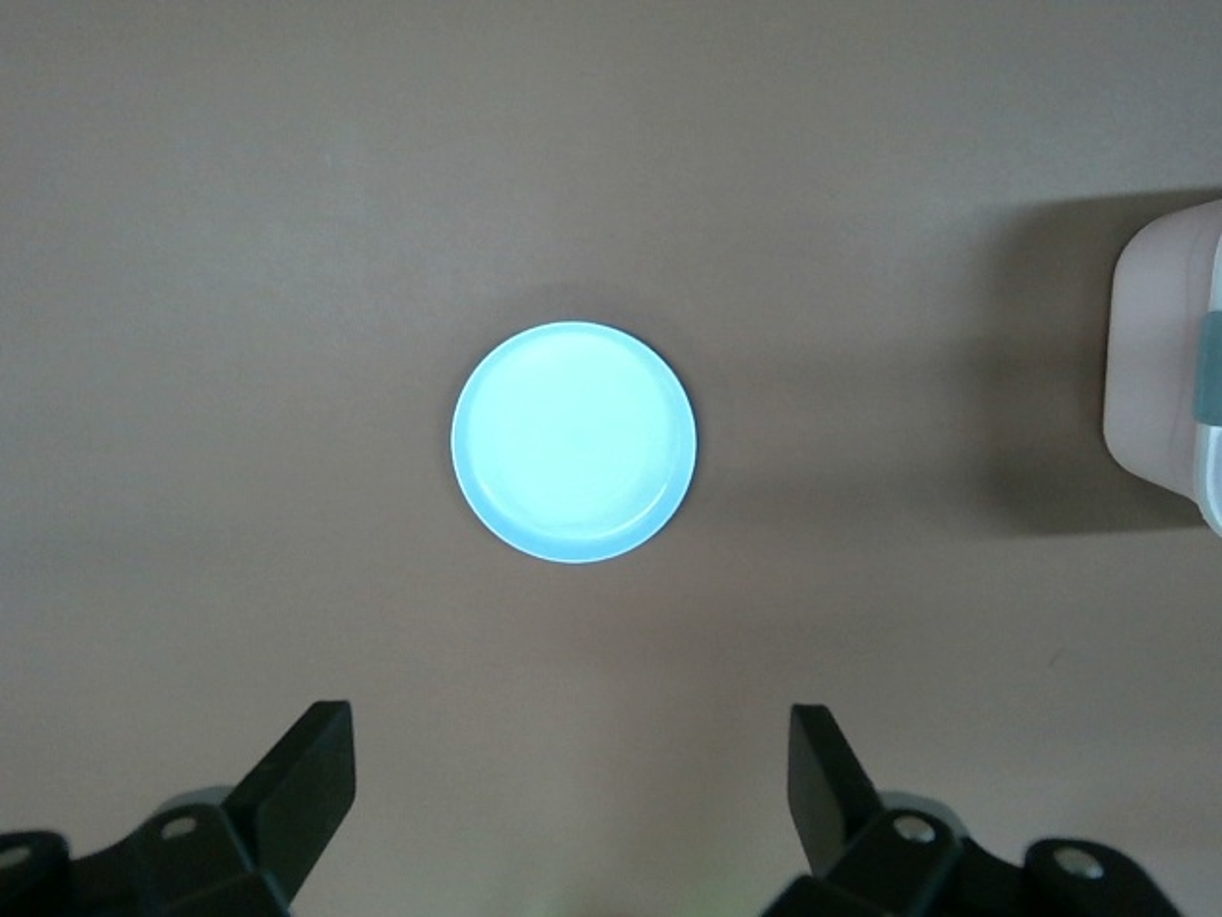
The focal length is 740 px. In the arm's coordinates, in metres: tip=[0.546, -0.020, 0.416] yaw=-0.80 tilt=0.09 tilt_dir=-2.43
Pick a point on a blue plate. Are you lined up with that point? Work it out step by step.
Blue plate: at (571, 442)
Going straight down, the gripper lands at: (606, 452)
Gap right in the image ≈ -0.027 m
Gap up in the image ≈ 0.010 m
Image right, in the arm's axes = (cos(yaw), sin(yaw)) = (cos(-0.80), sin(-0.80)) = (0.697, -0.717)
Image up, in the arm's axes = (-sin(yaw), cos(yaw)) = (0.717, 0.697)
Move = gap right * image right + gap up * image up = -0.027 * (0.697, -0.717) + 0.010 * (0.717, 0.697) = (-0.012, 0.026) m
Goal = tip + move = (0.546, -0.020) + (-0.012, 0.026) = (0.534, 0.006) m
Distance to move = sqrt((-0.012)^2 + 0.026^2) = 0.029 m
Lined up (within 0.02 m)? 0.029 >= 0.02, so no
